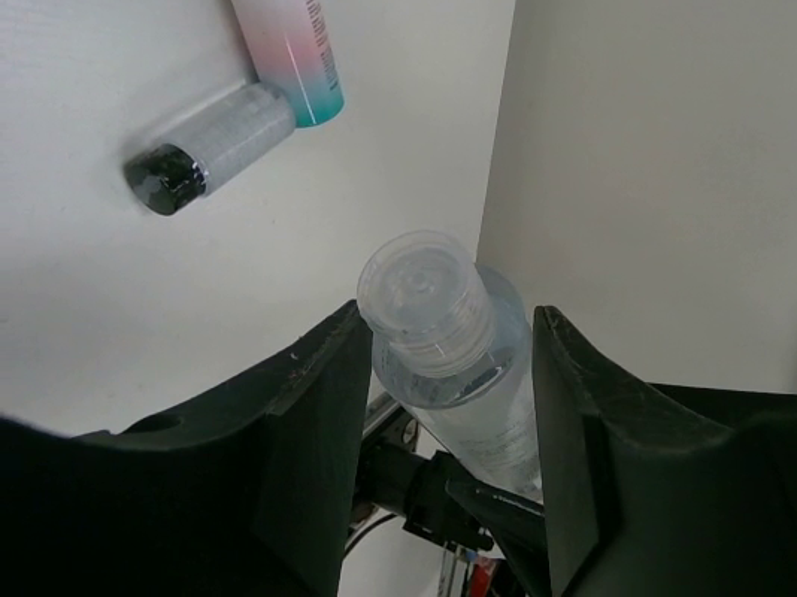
width of the black cap in cm?
3.3
How far away from the viewer does the black cap sit in cm?
26.7
